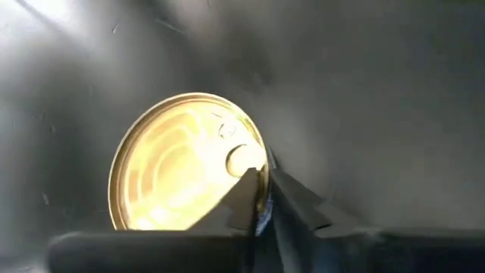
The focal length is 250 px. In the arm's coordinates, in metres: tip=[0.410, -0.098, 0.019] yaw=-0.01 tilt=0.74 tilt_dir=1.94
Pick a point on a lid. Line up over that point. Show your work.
Lid: at (183, 162)
Where the gripper would land: (276, 187)
Offset right in the picture ≈ -0.046 m
Offset up in the picture ≈ 0.014 m
Picture right, in the arm's axes = (cos(yaw), sin(yaw)) = (cos(-0.01), sin(-0.01)) = (1.000, -0.010)
Picture up, in the arm's axes = (-sin(yaw), cos(yaw)) = (0.010, 1.000)
Move = offset right × picture right + offset up × picture up = -0.046 × (1.000, -0.010) + 0.014 × (0.010, 1.000) = (-0.046, 0.014) m
Goal = tip + move = (0.410, -0.098) + (-0.046, 0.014) = (0.364, -0.084) m
Distance to move = √((-0.046)² + 0.014²) = 0.048 m
Lined up to begin with (within 0.02 m)? 0.048 ≥ 0.02, so no
